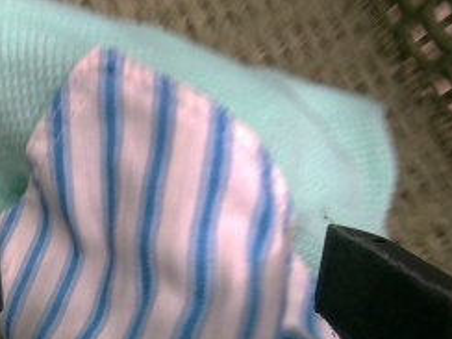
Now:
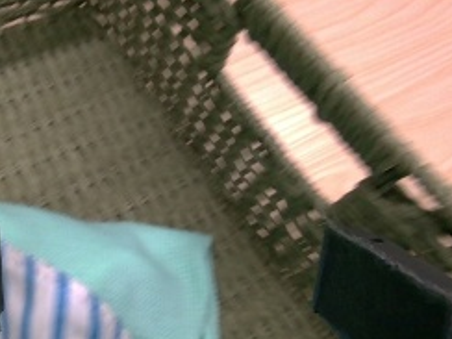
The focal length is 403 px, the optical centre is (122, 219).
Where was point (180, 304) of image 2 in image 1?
[354, 191]
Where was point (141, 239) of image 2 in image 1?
[297, 94]
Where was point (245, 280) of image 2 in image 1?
[418, 174]
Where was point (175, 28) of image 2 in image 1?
out of view
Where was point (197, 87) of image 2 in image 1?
out of view
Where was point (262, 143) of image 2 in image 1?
out of view
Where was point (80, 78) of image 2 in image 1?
out of view
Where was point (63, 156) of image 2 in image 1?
out of view
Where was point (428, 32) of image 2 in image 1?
out of view
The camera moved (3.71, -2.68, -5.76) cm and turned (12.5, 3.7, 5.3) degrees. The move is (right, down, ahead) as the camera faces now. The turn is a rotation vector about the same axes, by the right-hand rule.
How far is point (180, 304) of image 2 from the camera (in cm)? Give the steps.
Match in image 1: (354, 191)
Lens distortion: small
With the camera's turn undone = (354, 191) rotated by (-12.5, -3.7, -5.3) degrees = (322, 259)
Disparity in x = 322 - 180 = 142 px
Pixels from centre = 322 - 122 = 200 px
Depth = (focal length * move right - pixels from centre * move ahead) / disparity = (403 * 3.71 - 200 * (-5.76)) / 142 = (1495.13 - (-1152)) / 142 = 2647.13 / 142 = 18.6 cm
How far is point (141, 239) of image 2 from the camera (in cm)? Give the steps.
Match in image 1: (297, 94)
Lens distortion: small
With the camera's turn undone = (297, 94) rotated by (-12.5, -3.7, -5.3) degrees = (252, 174)
Disparity in x = 252 - 141 = 111 px
Pixels from centre = 252 - 122 = 130 px
Depth = (focal length * move right - pixels from centre * move ahead) / disparity = (403 * 3.71 - 130 * (-5.76)) / 111 = (1495.13 - (-748.8)) / 111 = 2243.93 / 111 = 20.2 cm
